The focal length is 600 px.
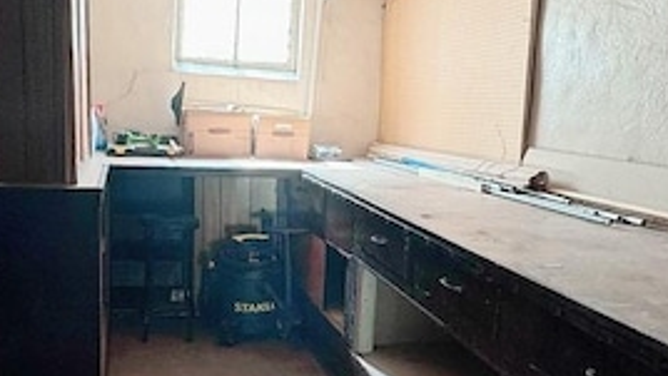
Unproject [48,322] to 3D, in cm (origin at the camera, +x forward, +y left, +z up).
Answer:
(229, 113, -53)

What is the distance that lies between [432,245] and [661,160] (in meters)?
0.84

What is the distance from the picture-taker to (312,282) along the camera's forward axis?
3342mm

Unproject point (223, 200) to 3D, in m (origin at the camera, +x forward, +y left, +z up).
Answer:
(3.88, 0.75, -0.08)

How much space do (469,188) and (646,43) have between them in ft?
3.31

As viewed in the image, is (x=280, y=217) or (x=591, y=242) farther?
(x=280, y=217)

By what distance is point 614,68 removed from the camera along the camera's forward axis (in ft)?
7.43

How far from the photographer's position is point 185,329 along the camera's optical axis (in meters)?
3.49

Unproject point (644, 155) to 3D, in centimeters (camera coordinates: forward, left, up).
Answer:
(214, -106, 11)

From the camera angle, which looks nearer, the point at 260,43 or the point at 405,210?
the point at 405,210

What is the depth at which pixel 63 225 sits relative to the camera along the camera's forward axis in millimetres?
2248

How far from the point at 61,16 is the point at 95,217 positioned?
774mm

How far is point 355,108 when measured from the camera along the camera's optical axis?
4.24 metres

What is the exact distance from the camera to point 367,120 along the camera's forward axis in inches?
169

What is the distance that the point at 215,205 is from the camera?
3870mm

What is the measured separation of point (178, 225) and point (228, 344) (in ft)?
2.38

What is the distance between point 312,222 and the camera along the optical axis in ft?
10.9

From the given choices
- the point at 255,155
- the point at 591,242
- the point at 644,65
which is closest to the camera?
the point at 591,242

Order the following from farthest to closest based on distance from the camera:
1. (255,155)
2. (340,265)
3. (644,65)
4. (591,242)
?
(255,155) → (340,265) → (644,65) → (591,242)

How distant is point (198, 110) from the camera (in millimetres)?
3625

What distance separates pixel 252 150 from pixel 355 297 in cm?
147

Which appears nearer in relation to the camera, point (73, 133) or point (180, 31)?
point (73, 133)

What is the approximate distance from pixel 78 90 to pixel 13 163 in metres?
0.55
